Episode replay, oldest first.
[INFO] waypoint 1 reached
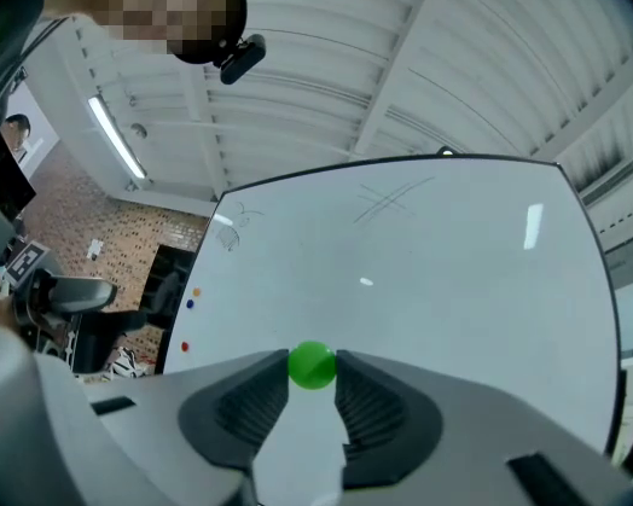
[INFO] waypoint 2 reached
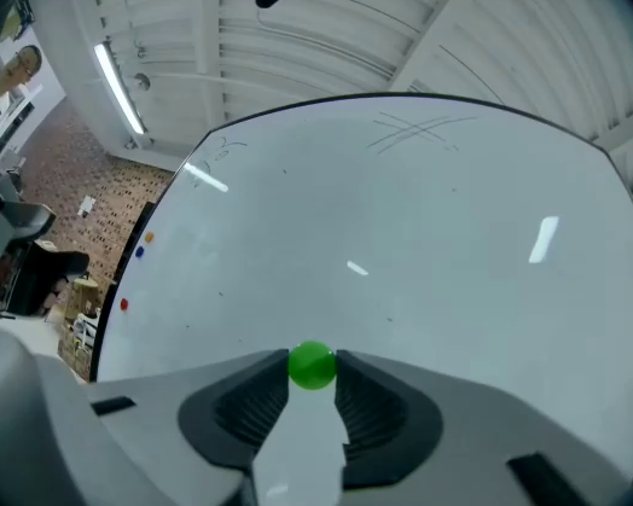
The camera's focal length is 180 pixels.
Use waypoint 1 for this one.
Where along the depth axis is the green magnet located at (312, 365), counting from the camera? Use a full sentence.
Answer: The green magnet located at (312, 365) sits 4.0 in from the camera.
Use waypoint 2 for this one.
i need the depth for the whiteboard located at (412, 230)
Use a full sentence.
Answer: In camera coordinates, the whiteboard located at (412, 230) has a depth of 7.0 in.
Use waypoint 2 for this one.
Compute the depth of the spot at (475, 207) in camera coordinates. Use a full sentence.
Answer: By my estimate, the spot at (475, 207) is 6.6 in from the camera.
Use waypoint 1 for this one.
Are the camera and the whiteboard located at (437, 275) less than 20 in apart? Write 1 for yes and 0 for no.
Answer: 1
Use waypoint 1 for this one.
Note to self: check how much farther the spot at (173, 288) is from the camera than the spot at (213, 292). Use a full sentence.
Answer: The depth gap between the spot at (213, 292) and the farther spot at (173, 288) is 30.1 in.
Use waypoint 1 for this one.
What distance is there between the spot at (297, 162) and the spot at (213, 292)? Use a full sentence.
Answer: distance from the spot at (297, 162) to the spot at (213, 292) is roughly 69.8 in
